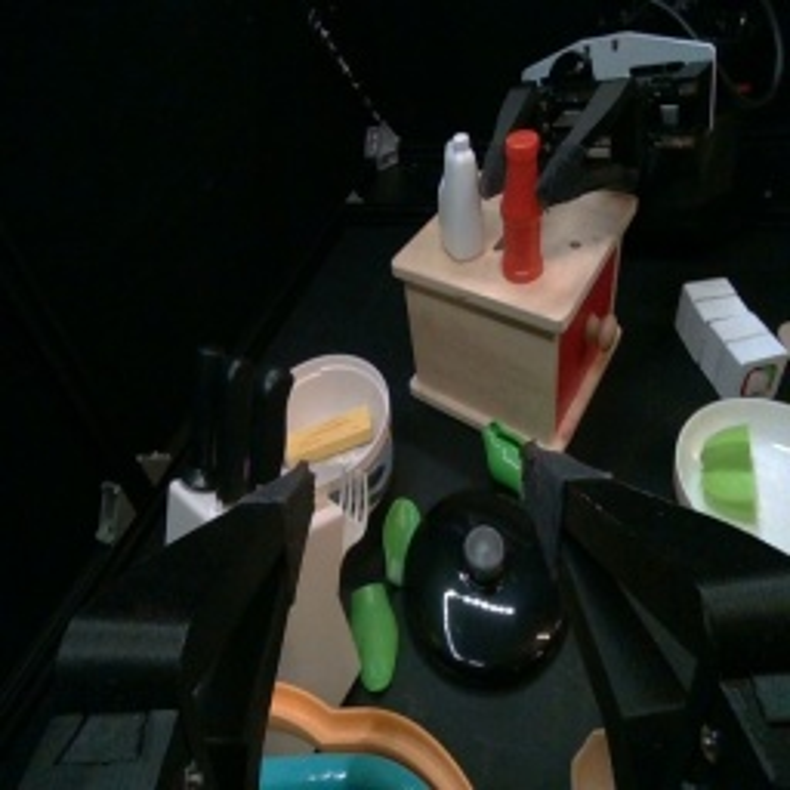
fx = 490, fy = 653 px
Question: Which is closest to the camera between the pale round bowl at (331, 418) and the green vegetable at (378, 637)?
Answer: green vegetable

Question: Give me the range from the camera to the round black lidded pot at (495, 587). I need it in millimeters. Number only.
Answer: 313

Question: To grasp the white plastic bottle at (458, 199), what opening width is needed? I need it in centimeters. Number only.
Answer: 2.9

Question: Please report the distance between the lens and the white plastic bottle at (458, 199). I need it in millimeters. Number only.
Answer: 344

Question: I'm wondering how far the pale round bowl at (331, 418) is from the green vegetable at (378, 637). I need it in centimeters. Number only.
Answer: 15.3

